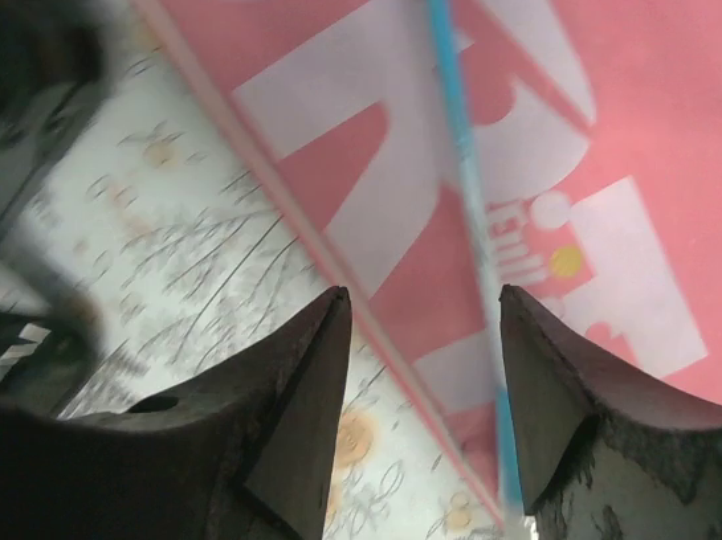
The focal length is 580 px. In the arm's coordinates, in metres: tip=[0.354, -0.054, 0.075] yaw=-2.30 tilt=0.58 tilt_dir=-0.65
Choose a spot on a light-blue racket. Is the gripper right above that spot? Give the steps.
Light-blue racket: at (459, 131)
Where the gripper would land: (433, 237)
Offset right in the picture ≈ 0.008 m
Offset up in the picture ≈ 0.037 m
Picture right, in the arm's axes = (cos(yaw), sin(yaw)) = (cos(-2.30), sin(-2.30)) = (-0.666, -0.746)
Picture up, in the arm's axes = (-sin(yaw), cos(yaw)) = (0.746, -0.666)
Move = offset right · picture right + offset up · picture up = 0.008 · (-0.666, -0.746) + 0.037 · (0.746, -0.666) = (0.022, -0.031) m
Target = tip + move = (0.354, -0.054) + (0.022, -0.031) = (0.376, -0.085) m
Distance to move = √(0.022² + (-0.031)²) = 0.038 m
Lined up (within 0.02 m)? 0.038 ≥ 0.02, so no
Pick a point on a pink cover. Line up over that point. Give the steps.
Pink cover: at (681, 103)
Where the gripper would land: (433, 237)
Offset right in the picture ≈ 0.078 m
Offset up in the picture ≈ 0.046 m
Picture right, in the arm's axes = (cos(yaw), sin(yaw)) = (cos(-2.30), sin(-2.30)) = (-0.666, -0.746)
Picture up, in the arm's axes = (-sin(yaw), cos(yaw)) = (0.746, -0.666)
Move = offset right · picture right + offset up · picture up = 0.078 · (-0.666, -0.746) + 0.046 · (0.746, -0.666) = (-0.018, -0.089) m
Target = tip + move = (0.354, -0.054) + (-0.018, -0.089) = (0.336, -0.143) m
Distance to move = √((-0.018)² + (-0.089)²) = 0.091 m
Lined up before moving (within 0.02 m)? 0.091 ≥ 0.02, so no
